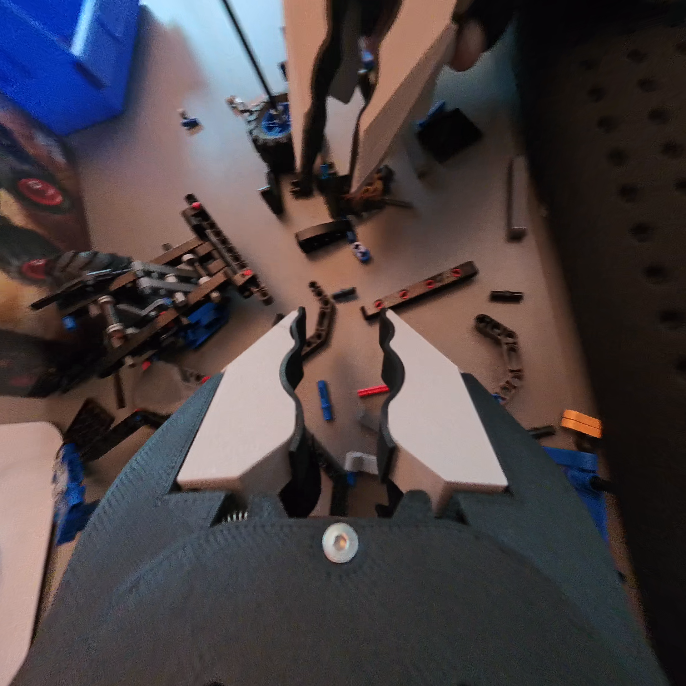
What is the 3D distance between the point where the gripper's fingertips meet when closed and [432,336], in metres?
0.057

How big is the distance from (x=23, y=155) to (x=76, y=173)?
0.056 metres

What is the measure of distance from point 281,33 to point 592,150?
0.295 meters

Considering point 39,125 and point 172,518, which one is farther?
point 39,125

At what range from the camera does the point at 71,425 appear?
0.216 metres

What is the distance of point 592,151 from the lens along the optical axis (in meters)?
0.151

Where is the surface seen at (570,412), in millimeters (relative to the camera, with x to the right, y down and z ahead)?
(110, 33, 138)

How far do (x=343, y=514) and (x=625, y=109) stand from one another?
0.855ft

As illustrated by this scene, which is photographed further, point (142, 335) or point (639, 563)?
point (142, 335)

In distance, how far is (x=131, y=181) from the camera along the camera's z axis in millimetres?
273

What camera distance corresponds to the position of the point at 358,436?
0.167m

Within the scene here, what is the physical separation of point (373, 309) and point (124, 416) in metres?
0.196

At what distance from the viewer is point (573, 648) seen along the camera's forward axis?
3.9 cm

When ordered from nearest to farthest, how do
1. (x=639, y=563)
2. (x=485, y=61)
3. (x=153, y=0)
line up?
(x=639, y=563) < (x=485, y=61) < (x=153, y=0)

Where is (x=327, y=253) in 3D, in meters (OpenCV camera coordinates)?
(-0.011, -0.062, 0.201)

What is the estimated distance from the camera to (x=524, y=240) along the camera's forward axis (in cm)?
17.0

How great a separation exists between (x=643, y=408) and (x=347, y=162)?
0.226 m

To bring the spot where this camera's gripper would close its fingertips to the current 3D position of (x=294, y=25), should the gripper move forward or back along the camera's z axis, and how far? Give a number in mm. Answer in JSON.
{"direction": "back", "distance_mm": 37}

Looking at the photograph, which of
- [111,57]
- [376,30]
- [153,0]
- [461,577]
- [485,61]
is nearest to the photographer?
[461,577]

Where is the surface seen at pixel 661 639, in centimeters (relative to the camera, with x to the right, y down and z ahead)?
(12.2, 11.4, 11.0)

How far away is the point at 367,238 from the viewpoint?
19.7 cm

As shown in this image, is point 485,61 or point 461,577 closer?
point 461,577

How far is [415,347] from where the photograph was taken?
0.344 ft

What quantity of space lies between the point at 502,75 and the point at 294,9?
166 millimetres

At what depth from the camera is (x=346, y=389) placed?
175mm

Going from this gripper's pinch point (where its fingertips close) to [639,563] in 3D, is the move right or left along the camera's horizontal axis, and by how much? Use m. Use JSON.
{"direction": "right", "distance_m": 0.121}

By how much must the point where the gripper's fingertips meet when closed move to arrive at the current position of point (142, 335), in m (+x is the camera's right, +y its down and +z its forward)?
(-0.121, 0.011, 0.022)
